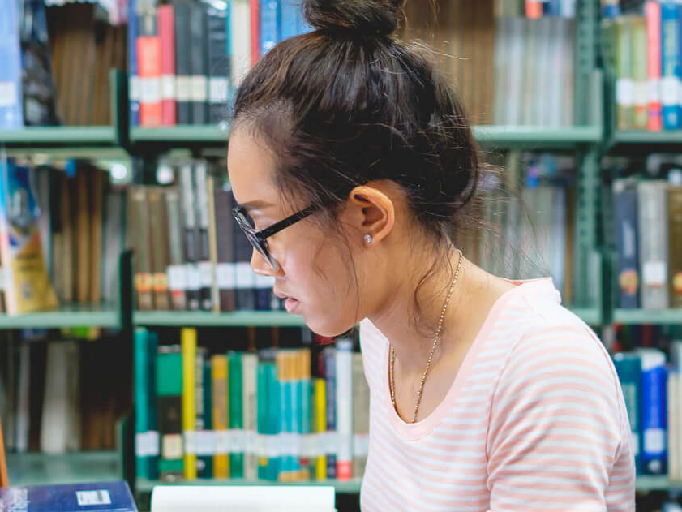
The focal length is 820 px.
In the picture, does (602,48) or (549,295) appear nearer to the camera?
(549,295)

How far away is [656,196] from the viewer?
1826mm

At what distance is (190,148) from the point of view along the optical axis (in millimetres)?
2087

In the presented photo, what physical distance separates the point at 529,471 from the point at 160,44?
146cm

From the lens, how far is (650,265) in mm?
1822

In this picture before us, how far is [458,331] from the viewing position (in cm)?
88

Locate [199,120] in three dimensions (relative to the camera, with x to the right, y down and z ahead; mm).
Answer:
(-312, -301, 1888)

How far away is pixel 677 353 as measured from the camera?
185cm

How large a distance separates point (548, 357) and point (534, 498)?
0.13 m

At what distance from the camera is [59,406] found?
81.1 inches

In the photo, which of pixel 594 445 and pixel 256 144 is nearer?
pixel 594 445

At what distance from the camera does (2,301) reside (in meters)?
1.88

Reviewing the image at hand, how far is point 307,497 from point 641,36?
4.27ft

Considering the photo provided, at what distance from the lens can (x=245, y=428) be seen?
1.88 m

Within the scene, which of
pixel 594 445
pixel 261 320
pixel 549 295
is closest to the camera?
pixel 594 445

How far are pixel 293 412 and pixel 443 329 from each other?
3.36 feet

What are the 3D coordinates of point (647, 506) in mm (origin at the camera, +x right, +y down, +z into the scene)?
(765, 626, 1978)

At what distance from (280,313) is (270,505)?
75 cm

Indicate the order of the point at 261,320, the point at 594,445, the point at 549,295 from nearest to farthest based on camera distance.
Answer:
the point at 594,445 → the point at 549,295 → the point at 261,320

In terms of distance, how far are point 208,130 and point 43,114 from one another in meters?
0.40

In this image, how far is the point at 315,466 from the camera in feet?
6.15

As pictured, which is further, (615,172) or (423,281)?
(615,172)

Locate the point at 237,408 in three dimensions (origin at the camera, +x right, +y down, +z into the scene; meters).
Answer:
(-0.23, 0.35, 1.88)
